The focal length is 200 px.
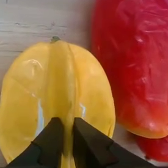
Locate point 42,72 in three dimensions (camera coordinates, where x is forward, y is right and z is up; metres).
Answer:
(0.109, -0.023, 0.007)

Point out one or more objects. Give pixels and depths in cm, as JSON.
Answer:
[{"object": "yellow ribbed star fruit", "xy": [54, 84], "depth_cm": 10.6}, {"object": "red pepper", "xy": [134, 52], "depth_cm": 14.0}]

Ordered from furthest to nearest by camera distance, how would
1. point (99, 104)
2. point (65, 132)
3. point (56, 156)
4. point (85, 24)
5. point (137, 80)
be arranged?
point (85, 24)
point (137, 80)
point (99, 104)
point (65, 132)
point (56, 156)

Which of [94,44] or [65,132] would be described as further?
[94,44]

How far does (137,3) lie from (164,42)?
0.03 metres

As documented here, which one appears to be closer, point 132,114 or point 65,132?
point 65,132

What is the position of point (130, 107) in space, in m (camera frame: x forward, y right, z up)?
(0.147, 0.032, -0.017)

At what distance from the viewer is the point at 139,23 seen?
0.453ft

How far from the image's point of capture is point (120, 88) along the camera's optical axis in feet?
0.48

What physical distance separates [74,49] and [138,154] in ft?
0.53

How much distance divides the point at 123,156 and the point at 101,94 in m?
0.06

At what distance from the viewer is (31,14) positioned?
0.15m

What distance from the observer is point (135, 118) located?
0.487 feet

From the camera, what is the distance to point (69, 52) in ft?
0.36

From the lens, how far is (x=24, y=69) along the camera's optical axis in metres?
0.11

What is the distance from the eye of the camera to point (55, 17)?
0.16m

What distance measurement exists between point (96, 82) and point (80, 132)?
0.131 ft

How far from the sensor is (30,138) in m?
0.11
